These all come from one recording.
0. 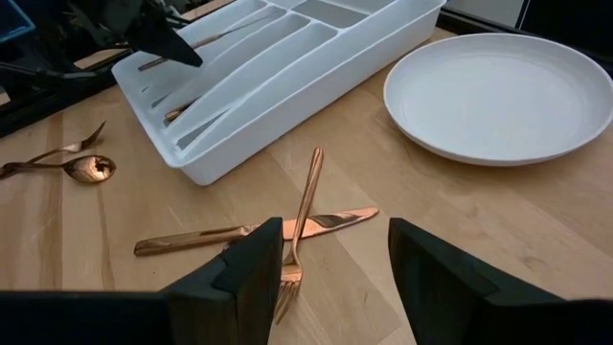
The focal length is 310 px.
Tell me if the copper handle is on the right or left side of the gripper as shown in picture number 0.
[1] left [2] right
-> 1
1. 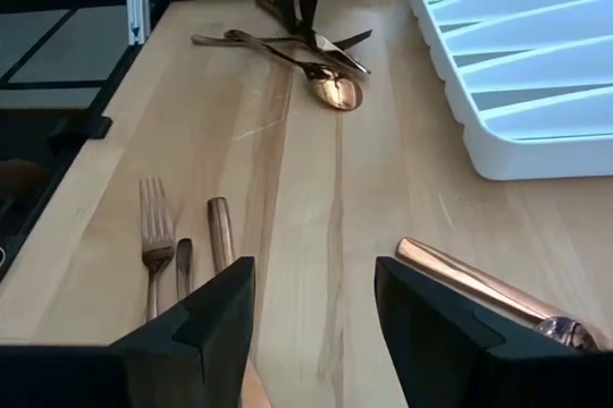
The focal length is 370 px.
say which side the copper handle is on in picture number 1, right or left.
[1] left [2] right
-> 2
